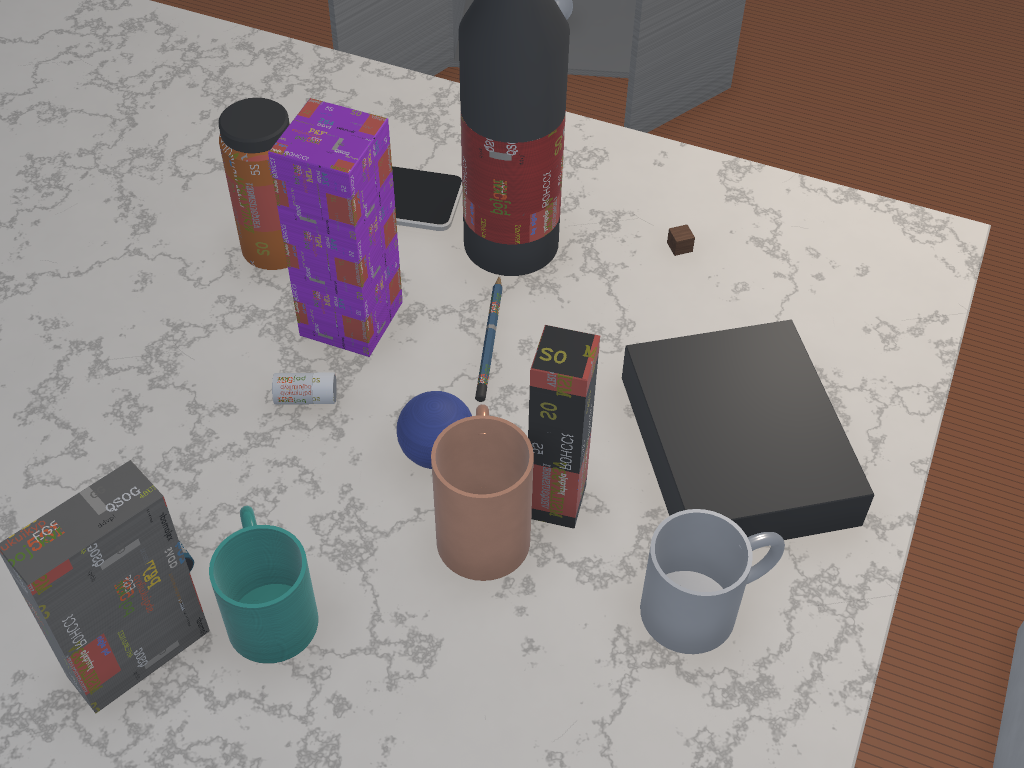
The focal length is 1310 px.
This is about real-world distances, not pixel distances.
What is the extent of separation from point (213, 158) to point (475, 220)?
0.990 ft

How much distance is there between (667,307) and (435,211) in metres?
0.24

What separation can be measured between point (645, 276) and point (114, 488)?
21.44 inches

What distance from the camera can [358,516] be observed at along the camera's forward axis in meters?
1.02

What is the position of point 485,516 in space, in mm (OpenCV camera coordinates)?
(-19, 93, 914)

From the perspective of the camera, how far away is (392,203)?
1.06 m

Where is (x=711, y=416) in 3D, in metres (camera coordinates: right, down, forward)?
(0.157, 0.026, 1.027)

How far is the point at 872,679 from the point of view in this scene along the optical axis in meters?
0.93

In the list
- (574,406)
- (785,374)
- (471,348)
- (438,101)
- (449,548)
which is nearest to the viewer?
(574,406)

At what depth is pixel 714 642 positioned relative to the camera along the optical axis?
3.075 feet

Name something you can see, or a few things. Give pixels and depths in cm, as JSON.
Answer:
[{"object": "mug", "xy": [485, 520], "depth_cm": 91.8}]

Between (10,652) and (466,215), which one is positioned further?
(466,215)

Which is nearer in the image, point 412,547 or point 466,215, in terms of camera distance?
point 412,547

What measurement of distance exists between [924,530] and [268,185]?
1.09 metres

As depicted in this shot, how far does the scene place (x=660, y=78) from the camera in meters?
2.23

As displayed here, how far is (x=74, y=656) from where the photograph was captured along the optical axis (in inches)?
33.51

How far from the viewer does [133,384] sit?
1098 millimetres

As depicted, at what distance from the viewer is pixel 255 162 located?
107.9 centimetres
